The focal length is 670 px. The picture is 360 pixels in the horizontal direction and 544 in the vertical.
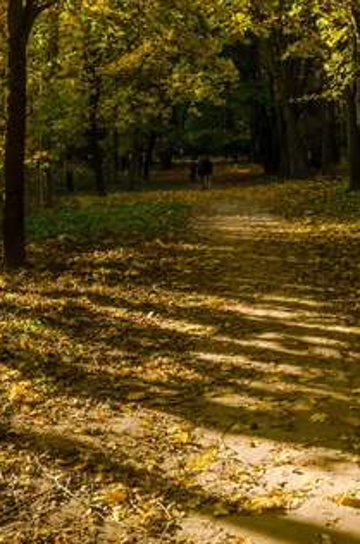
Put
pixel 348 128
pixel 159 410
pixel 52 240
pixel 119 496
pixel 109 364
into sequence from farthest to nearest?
1. pixel 348 128
2. pixel 52 240
3. pixel 109 364
4. pixel 159 410
5. pixel 119 496

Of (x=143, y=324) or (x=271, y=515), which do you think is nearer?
(x=271, y=515)

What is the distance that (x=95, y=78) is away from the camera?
24.3m

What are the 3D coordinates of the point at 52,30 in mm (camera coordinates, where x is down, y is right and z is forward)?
(-6746, -3549, 18401)

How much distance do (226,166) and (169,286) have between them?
40.5 m

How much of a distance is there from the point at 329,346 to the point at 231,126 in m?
31.7

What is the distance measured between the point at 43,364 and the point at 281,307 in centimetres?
322

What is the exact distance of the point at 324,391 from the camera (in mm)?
6422

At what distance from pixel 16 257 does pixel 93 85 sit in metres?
13.4

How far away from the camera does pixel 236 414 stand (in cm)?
627

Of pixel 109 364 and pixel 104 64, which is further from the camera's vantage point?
pixel 104 64

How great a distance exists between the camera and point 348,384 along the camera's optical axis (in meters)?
6.51

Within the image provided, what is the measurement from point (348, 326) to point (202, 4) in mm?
8739

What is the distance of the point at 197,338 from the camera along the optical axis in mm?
8397

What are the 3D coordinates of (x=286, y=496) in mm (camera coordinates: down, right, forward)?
(1593, 769, 4872)

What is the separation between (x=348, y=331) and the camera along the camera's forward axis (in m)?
7.92

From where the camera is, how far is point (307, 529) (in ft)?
14.7

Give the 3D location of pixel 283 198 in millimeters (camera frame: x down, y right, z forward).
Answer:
(-2379, 3363, 21365)

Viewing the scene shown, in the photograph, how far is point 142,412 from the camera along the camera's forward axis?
658 cm

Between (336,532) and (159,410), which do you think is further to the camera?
(159,410)

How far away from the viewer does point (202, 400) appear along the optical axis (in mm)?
6677

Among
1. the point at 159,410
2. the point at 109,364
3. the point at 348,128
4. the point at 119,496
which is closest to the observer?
the point at 119,496

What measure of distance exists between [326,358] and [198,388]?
1422 mm
